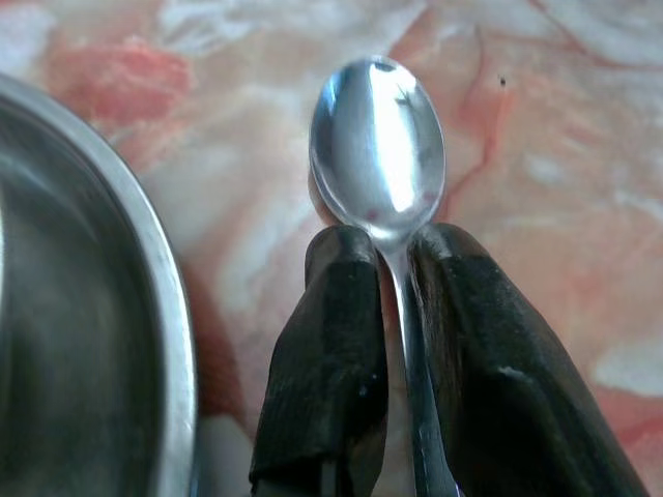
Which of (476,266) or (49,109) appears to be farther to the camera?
(49,109)

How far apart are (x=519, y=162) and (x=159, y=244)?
0.366 ft

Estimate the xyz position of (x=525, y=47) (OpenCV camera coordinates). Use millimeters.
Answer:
(76, -76, 160)

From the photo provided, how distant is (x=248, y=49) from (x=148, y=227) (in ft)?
0.32

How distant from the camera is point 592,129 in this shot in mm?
151

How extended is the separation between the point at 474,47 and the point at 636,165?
0.07 meters

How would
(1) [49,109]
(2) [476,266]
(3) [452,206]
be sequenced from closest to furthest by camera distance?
(2) [476,266] < (1) [49,109] < (3) [452,206]

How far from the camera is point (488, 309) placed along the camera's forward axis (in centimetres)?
6.2

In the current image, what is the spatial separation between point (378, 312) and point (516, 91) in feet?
0.43

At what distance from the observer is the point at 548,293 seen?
11.4 centimetres

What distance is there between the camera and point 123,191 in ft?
0.28

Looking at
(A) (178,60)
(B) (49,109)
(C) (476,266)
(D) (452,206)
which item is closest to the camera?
(C) (476,266)

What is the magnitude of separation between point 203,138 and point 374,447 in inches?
4.15

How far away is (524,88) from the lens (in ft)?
0.52

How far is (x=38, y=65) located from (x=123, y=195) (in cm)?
9.1

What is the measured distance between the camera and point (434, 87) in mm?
149

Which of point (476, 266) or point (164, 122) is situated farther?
point (164, 122)

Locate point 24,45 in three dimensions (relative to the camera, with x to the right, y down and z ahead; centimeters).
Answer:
(-10.4, -6.8, 14.3)

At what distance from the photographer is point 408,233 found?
0.10 metres

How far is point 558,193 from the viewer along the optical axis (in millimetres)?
128

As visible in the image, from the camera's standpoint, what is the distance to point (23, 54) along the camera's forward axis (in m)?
0.14

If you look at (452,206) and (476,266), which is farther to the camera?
(452,206)

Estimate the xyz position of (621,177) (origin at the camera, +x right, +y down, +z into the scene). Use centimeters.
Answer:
(9.3, -2.1, 13.2)
